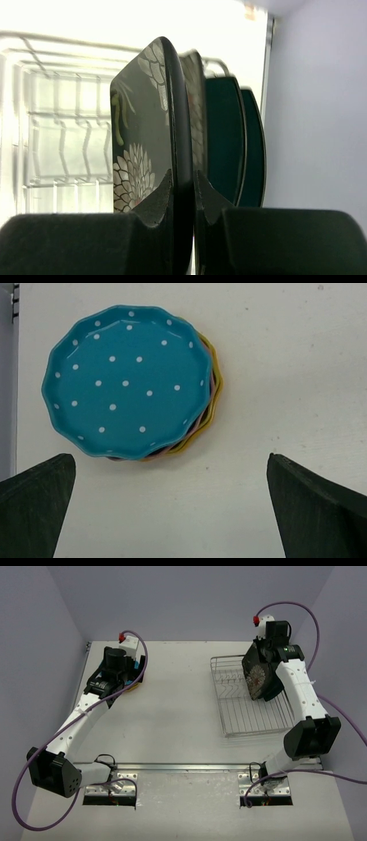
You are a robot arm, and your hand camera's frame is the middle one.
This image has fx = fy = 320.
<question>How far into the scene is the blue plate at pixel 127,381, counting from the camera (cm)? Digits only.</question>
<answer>38.0</answer>
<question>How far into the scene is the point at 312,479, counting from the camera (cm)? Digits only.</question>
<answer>10.7</answer>
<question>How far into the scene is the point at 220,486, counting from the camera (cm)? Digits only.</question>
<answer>38.9</answer>
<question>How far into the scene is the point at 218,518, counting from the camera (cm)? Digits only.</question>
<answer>38.1</answer>
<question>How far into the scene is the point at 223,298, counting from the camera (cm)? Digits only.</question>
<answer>44.9</answer>
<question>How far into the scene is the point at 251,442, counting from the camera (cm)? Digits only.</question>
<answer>39.3</answer>
